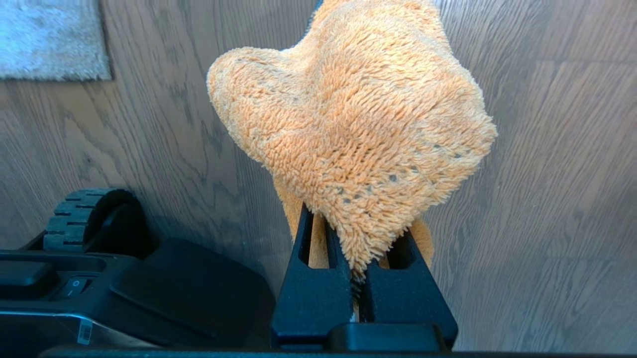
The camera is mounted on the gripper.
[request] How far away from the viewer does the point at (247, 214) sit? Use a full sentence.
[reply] From the viewpoint of this photo, the point at (247, 214) is 20.6in away.
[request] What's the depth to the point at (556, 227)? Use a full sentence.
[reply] The point at (556, 227) is at a depth of 20.2in.
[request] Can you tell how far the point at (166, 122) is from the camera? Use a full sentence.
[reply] Measured from the camera, the point at (166, 122) is 17.7in away.
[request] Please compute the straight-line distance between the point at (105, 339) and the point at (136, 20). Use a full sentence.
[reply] The direct distance between the point at (105, 339) and the point at (136, 20) works out to 14.0in.
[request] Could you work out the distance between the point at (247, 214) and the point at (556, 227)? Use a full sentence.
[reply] Between the point at (247, 214) and the point at (556, 227), the distance is 20.2in.
